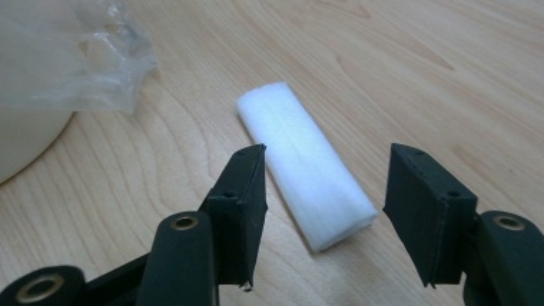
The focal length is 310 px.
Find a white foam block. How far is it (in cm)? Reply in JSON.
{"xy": [329, 206], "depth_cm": 13.1}
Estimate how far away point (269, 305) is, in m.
0.122
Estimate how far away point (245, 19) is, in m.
0.220
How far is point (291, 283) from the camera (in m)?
0.126
